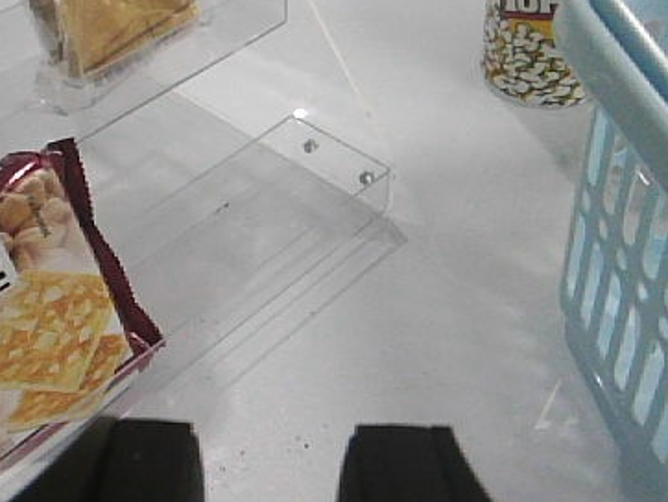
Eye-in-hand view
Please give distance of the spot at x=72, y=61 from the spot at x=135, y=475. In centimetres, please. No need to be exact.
~36 centimetres.
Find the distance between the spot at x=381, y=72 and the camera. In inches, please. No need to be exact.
~25 inches.
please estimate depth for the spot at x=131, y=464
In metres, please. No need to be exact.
~0.10 metres.
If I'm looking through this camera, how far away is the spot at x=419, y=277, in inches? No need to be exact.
~20 inches.
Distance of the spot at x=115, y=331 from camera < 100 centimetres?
Yes.
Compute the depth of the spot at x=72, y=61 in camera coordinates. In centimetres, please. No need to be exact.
~42 centimetres.
